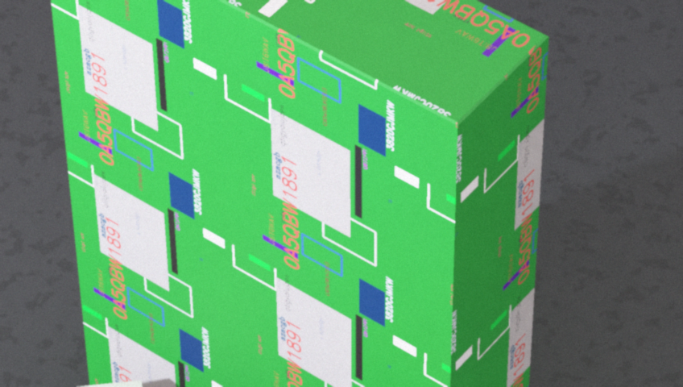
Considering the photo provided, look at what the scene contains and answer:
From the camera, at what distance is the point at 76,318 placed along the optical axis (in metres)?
1.387

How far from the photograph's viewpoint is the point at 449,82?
106.1 cm

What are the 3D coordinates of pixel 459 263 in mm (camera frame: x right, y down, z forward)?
(41, 24, 1102)

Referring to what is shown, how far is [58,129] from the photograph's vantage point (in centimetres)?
146.7

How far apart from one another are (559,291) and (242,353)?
0.720 feet

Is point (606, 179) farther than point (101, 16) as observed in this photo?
Yes

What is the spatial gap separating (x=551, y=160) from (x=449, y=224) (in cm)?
37.2

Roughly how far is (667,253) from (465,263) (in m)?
0.321

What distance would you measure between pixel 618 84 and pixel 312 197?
1.272 ft

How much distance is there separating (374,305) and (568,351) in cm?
24.5

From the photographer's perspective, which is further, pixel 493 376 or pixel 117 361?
pixel 117 361

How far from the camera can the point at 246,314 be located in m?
1.205

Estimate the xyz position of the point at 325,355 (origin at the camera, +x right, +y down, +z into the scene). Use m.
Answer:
(-0.006, 0.061, 1.187)

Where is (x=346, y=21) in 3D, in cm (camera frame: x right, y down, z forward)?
(0.2, -5.9, 108.2)

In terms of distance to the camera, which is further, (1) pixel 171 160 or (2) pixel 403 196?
(1) pixel 171 160

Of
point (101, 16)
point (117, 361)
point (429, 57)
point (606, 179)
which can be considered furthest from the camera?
point (606, 179)

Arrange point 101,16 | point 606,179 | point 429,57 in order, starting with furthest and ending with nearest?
point 606,179
point 101,16
point 429,57

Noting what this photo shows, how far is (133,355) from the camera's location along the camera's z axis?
4.197 feet

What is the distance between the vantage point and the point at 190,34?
1114 mm

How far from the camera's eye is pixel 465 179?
1074mm

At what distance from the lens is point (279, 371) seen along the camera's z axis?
121.5cm

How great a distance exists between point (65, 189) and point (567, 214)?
23.0 centimetres

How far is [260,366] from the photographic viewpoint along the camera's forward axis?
122.2 cm
